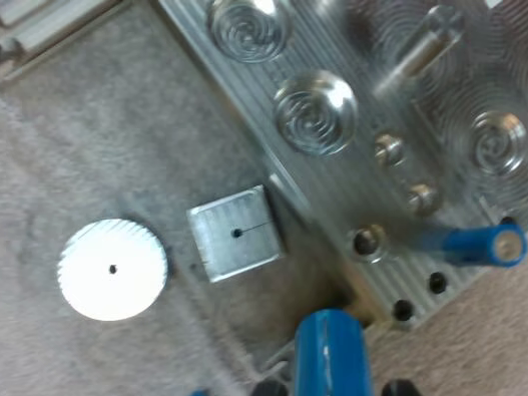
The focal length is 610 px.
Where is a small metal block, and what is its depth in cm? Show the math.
Position in the image: (235, 233)
Edges: (197, 247), (272, 221)
Span in the image = √((272 - 197)² + (247 - 221)²) = 79 px
Physical span ≈ 4.0 cm
Depth = focal length × physical span / span in the image = 610 × 4.0 / 79 = 30.9 cm
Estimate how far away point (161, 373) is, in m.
0.33
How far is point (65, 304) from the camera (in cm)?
32.2
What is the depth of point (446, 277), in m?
0.30
